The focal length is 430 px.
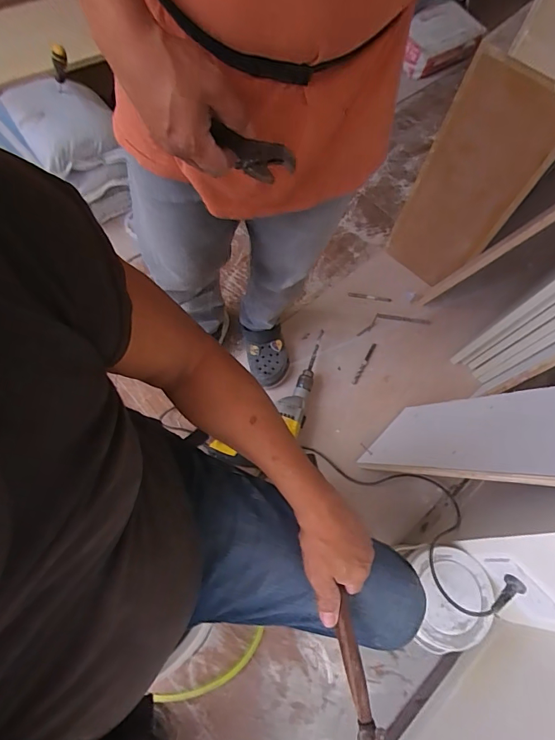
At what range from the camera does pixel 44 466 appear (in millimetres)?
235

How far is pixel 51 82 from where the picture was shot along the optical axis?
1.090 metres

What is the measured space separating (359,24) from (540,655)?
0.936 metres

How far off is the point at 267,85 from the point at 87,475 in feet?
1.293

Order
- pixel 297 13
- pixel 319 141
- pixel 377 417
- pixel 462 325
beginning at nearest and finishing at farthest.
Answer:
pixel 297 13 → pixel 319 141 → pixel 377 417 → pixel 462 325

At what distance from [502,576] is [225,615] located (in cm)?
50.2

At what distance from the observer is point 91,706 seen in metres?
0.330

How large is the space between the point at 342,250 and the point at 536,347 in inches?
23.84

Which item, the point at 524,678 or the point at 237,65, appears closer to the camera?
the point at 237,65

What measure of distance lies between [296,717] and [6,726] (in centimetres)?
76.4

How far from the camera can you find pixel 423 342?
1219 millimetres

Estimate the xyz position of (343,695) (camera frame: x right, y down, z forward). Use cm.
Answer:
(13.5, 66.3, 86.6)

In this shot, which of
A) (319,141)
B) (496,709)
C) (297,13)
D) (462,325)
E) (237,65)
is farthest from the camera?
(462,325)

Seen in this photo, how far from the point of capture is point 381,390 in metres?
1.154

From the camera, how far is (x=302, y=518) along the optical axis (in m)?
0.468

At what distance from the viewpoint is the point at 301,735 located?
2.769ft

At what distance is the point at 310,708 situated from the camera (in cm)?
85.8

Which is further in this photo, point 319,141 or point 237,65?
point 319,141

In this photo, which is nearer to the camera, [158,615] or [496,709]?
[158,615]

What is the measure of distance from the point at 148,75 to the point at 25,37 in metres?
1.039

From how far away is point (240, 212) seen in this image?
1.772ft

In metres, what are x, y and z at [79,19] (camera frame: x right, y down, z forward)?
(-0.461, -0.814, 0.990)

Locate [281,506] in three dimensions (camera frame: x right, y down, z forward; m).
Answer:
(0.005, 0.178, 0.556)
